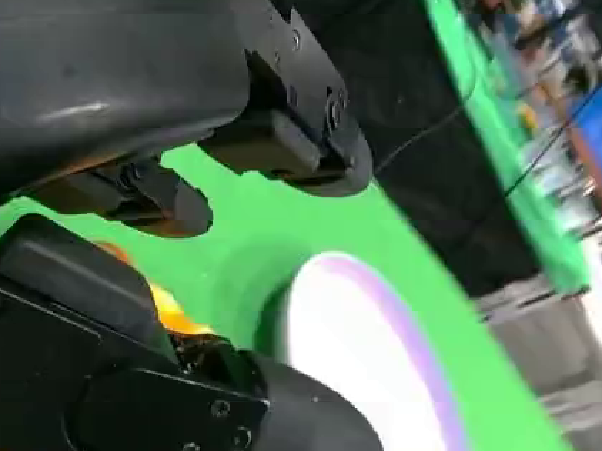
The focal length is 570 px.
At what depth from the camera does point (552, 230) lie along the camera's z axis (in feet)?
3.448

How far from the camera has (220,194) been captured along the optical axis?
330 mm

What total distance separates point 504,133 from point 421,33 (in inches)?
9.15

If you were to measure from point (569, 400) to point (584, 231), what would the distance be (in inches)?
17.70

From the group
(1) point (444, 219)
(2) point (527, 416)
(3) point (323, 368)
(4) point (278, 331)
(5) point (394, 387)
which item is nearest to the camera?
(4) point (278, 331)

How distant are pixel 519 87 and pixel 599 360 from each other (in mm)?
658

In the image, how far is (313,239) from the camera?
40.2 cm

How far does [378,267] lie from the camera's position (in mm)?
479

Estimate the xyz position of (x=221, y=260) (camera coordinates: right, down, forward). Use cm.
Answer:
(-4.3, 1.9, 29.9)

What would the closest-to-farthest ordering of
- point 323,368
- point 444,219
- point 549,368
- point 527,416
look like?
point 323,368 → point 527,416 → point 444,219 → point 549,368

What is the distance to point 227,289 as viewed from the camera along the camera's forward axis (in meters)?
0.290

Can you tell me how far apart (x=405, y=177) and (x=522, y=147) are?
0.223 metres

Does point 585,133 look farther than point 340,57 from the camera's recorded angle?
Yes

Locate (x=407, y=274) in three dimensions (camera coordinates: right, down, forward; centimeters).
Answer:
(9.7, 4.6, 52.8)

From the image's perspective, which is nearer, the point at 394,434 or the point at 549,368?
the point at 394,434

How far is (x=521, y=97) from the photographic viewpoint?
135.9 centimetres

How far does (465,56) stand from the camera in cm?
100.9

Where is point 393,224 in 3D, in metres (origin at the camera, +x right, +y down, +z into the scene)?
(0.090, 0.000, 0.566)

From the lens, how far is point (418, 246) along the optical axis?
60.0 centimetres

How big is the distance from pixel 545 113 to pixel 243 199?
47.85 inches

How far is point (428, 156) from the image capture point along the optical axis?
1019 millimetres

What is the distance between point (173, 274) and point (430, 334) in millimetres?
306

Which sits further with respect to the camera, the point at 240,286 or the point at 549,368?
the point at 549,368
